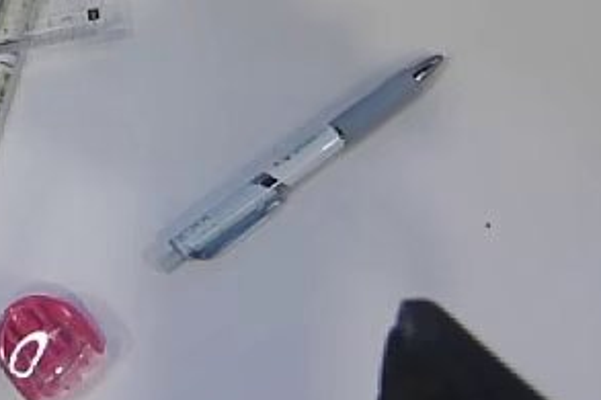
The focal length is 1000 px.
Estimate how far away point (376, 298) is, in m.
0.407
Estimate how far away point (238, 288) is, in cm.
41.6
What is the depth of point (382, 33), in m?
0.436
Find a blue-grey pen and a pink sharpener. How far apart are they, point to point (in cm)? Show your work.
Blue-grey pen: pixel (228, 220), depth ≈ 41.4 cm
Pink sharpener: pixel (52, 345), depth ≈ 40.2 cm
Offset across the image ≈ 8.6 cm
Depth offset = 41.4 − 40.2 = 1.2 cm
Straight-line distance = √(offset across the image² + depth offset²) = √(8.6² + 1.2²) = 8.7 cm
